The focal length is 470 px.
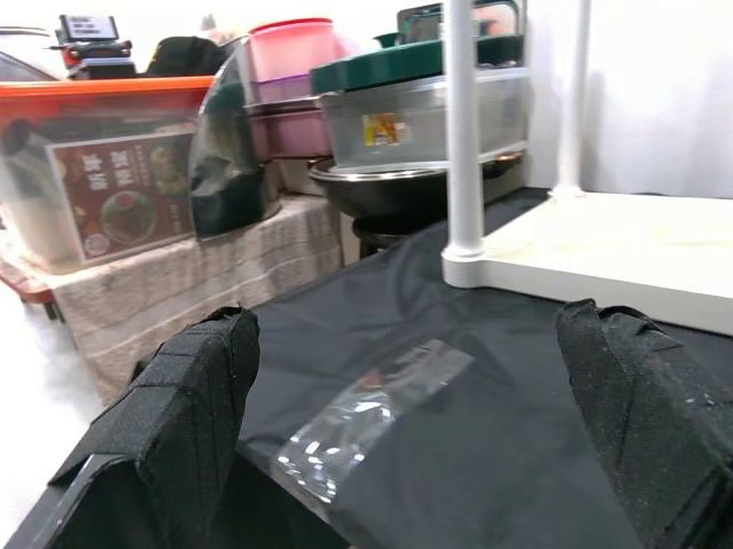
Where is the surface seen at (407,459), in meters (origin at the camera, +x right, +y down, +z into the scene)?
(0.026, 0.115, 0.289)

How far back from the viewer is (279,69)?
1083 mm

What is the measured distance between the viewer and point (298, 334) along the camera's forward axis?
458mm

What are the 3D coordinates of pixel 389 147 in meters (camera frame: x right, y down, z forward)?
(0.042, -0.227, 0.824)

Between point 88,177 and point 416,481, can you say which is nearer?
point 416,481

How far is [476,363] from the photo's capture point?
38.3 centimetres

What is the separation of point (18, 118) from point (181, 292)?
1.132 ft

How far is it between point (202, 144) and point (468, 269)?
0.550m

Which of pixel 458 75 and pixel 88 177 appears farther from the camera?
pixel 88 177

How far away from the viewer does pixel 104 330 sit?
737 mm

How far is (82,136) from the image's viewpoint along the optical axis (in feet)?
2.319

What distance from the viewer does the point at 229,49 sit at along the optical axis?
940 mm

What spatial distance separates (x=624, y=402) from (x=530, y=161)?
94.6 centimetres

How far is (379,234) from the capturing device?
2.793ft

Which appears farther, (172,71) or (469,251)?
(172,71)

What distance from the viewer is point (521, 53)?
0.872 m

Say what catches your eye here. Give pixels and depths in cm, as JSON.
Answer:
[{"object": "bag", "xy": [367, 412], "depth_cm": 33.5}, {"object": "leg", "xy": [462, 126], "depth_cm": 46.8}]

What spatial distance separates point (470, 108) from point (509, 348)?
9.47 inches
